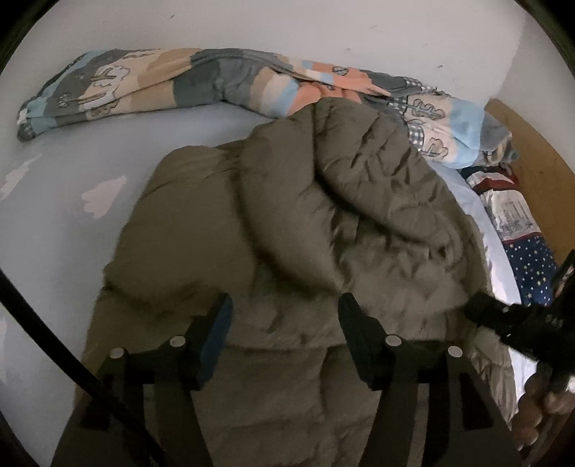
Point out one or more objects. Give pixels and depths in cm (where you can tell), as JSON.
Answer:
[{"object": "olive padded jacket", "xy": [323, 223], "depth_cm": 15.9}, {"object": "white wall", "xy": [287, 25]}, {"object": "patchwork quilt", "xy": [143, 86], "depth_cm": 32.3}, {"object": "pale blue bed sheet", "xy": [54, 223]}, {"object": "star-printed blue cloth", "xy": [531, 266]}]

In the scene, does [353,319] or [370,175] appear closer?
[353,319]

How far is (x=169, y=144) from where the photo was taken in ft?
1.05

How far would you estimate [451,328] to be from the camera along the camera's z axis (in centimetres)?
16.2

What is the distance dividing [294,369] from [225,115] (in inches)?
18.73

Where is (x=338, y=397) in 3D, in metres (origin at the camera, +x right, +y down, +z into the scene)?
(0.040, 0.117, 0.132)

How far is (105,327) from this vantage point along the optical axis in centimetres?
11.9

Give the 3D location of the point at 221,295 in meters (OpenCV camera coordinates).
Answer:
(-0.032, 0.028, 0.107)

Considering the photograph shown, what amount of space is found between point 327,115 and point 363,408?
0.27 metres

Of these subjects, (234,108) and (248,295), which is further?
(234,108)

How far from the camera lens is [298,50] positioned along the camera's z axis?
62.5 cm

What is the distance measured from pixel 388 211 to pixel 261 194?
0.322 feet

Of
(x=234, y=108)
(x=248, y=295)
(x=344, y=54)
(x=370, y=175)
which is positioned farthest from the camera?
(x=344, y=54)

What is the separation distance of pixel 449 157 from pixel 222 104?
2.015 ft

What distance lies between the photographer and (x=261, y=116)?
432 millimetres

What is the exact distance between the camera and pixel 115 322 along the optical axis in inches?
4.88

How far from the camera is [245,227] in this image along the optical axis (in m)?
0.16

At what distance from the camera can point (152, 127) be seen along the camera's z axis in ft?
1.13
